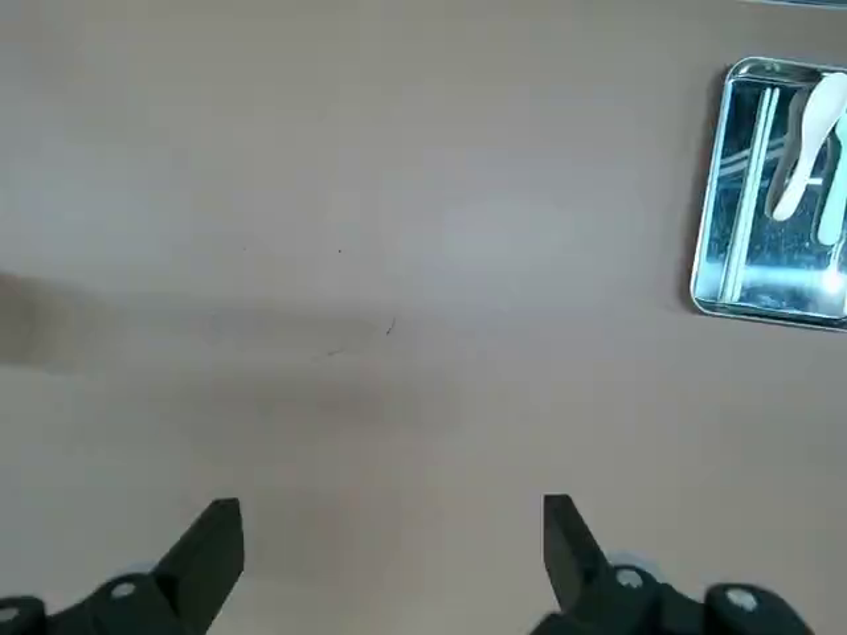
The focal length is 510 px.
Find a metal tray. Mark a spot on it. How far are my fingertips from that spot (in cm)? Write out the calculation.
Where the fingertips would meet: pixel (397, 499), depth ≈ 15.6 cm
Metal tray: pixel (789, 277), depth ≈ 55.1 cm
Forward = object depth − fingertip depth = 55.1 − 15.6 = 39.5 cm
Right of the fingertips ≈ 40.4 cm
Down from the fingertips ≈ -10.1 cm
Straight-line distance = √(forward² + right² + down²) = √(39.5² + 40.4² + (-10.1)²) = 57.4 cm
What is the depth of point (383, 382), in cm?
56.6
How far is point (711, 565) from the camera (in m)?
0.581
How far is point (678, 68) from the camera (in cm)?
54.0
